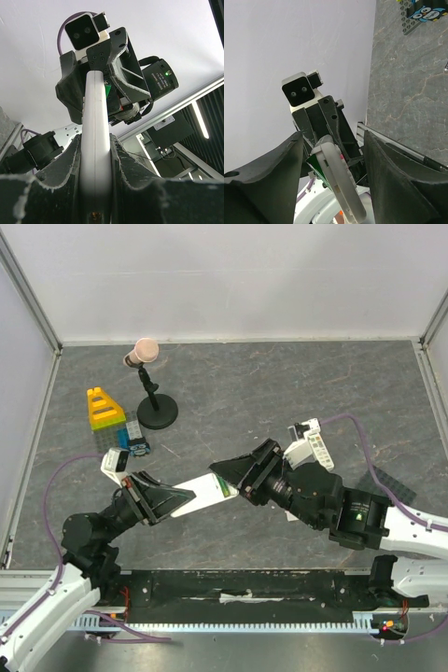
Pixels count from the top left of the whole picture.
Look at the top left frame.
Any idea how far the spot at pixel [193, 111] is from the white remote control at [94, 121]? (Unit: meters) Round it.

Just about 4.50 m.

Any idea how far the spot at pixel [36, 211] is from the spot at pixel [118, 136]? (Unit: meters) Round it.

Just about 0.92 m.

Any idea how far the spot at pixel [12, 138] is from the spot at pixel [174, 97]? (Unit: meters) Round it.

Just about 0.70 m.

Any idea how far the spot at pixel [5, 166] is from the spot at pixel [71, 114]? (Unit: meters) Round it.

Just about 0.40 m.

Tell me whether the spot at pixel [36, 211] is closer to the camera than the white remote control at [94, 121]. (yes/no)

yes

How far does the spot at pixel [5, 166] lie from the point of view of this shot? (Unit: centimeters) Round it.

That's 51 cm.

